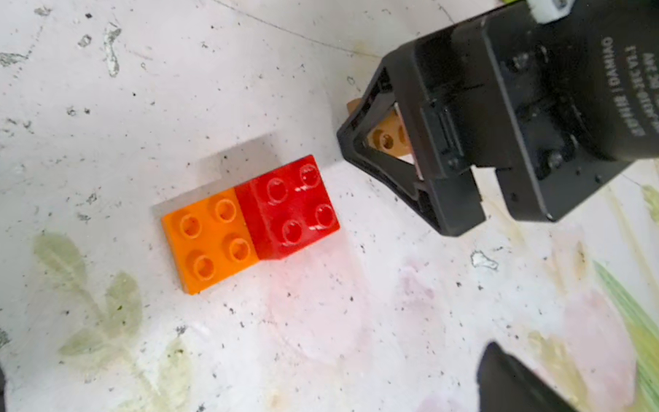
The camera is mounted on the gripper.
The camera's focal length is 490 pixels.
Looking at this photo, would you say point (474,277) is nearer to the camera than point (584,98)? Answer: No
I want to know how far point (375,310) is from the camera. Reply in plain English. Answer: About 10 inches.
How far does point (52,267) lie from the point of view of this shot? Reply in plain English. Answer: That's 7 inches.
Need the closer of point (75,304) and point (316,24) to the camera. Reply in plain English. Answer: Point (75,304) is closest.
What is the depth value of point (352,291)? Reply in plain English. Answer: I'd estimate 10 inches.
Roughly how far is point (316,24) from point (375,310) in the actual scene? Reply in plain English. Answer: My estimate is 5 inches.
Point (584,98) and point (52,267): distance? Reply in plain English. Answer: About 8 inches apart.
